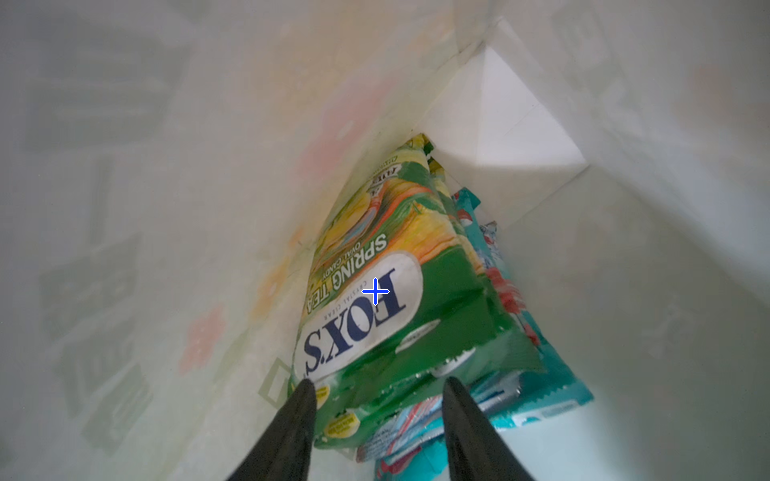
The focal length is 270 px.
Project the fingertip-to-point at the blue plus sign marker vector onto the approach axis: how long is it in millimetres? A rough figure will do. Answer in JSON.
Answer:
{"result_mm": 62}
